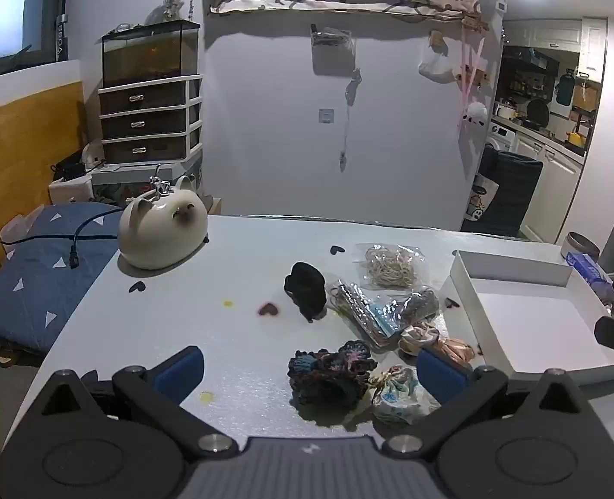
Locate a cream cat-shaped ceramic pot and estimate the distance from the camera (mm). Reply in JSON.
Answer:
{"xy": [162, 229], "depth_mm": 475}

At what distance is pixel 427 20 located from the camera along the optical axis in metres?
0.894

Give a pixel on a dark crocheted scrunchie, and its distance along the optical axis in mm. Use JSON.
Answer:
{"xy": [330, 374], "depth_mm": 301}

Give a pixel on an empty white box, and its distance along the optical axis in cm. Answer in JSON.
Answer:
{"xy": [523, 287], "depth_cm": 52.3}

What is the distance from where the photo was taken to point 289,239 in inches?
23.92

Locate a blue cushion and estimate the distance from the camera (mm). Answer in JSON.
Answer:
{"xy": [39, 270], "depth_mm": 603}

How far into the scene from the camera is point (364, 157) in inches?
47.76

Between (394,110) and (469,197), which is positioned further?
(469,197)

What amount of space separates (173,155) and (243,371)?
851 mm

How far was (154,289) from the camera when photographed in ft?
1.507

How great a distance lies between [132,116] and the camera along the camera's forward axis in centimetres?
88.7

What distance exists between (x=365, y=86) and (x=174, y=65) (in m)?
0.667

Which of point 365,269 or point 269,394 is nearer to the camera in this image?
point 269,394

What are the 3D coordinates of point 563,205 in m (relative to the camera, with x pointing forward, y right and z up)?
(1.702, 1.776, 0.348)

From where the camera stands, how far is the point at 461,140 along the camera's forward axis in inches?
45.23

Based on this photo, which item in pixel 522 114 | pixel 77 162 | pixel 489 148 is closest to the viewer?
pixel 77 162

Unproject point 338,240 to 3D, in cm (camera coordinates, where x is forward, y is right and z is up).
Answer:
(61.5, 5.9, 1.7)

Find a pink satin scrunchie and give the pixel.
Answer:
(430, 339)

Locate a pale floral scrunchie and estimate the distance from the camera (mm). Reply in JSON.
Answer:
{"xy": [399, 395], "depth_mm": 297}

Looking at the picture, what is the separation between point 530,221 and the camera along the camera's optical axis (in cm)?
212.4

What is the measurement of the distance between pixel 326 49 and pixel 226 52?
14.01 inches

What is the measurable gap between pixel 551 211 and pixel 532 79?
1.590 meters

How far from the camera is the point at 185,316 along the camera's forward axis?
0.420 metres
